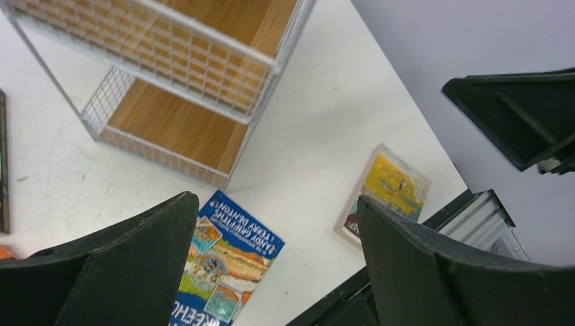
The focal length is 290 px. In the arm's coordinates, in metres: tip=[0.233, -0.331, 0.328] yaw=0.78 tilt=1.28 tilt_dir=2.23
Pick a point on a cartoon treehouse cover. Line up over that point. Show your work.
Cartoon treehouse cover: pixel (234, 248)
Where the gripper would land: (209, 249)
Offset right in the picture ≈ 0.034 m
Offset up in the picture ≈ 0.003 m
Picture right, in the arm's axes = (cos(yaw), sin(yaw)) = (cos(0.78), sin(0.78)) = (0.711, 0.703)
Picture up, in the arm's axes = (-sin(yaw), cos(yaw)) = (-0.703, 0.711)
Move = offset right × picture right + offset up × picture up = 0.034 × (0.711, 0.703) + 0.003 × (-0.703, 0.711) = (0.022, 0.026) m
Target = tip + move = (0.233, -0.331) + (0.022, 0.026) = (0.255, -0.305) m
Distance to move = √(0.022² + 0.026²) = 0.034 m
Lined up before the move (within 0.02 m)? 0.034 ≥ 0.02, so no
